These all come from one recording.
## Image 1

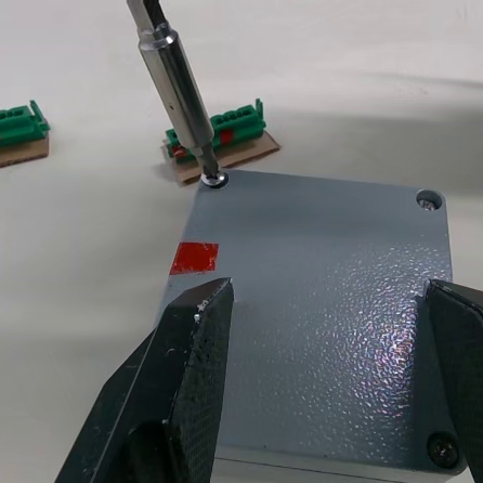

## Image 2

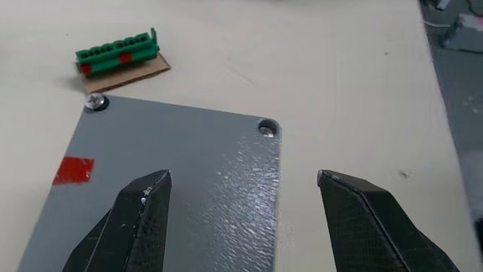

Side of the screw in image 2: left.
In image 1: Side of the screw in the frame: right.
